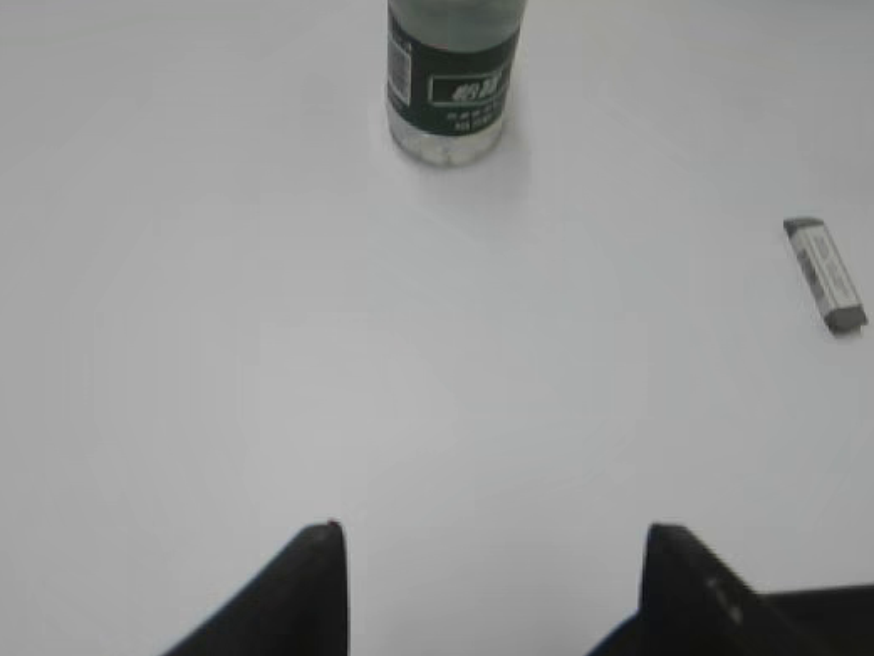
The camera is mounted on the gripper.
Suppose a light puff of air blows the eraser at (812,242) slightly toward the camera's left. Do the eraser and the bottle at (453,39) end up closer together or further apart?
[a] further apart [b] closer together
[b] closer together
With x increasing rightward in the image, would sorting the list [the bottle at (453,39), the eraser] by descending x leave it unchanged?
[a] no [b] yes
[a] no
